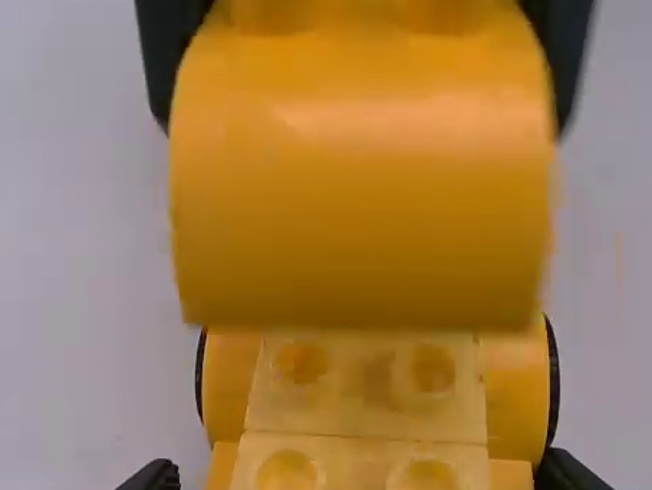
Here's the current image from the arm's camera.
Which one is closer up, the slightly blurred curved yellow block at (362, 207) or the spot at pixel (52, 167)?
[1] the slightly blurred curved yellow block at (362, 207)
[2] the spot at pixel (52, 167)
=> 1
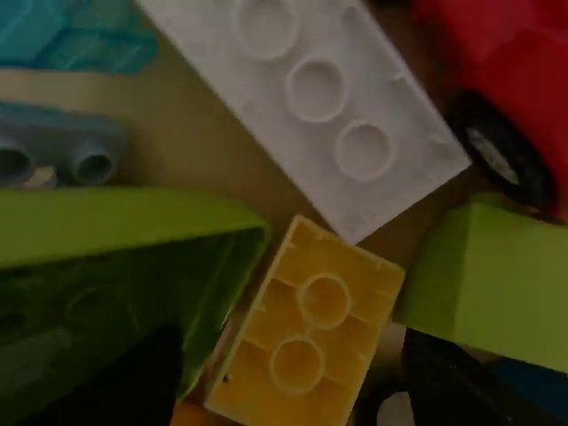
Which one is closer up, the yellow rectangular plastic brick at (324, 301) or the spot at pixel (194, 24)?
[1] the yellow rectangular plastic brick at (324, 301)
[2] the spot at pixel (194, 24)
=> 2
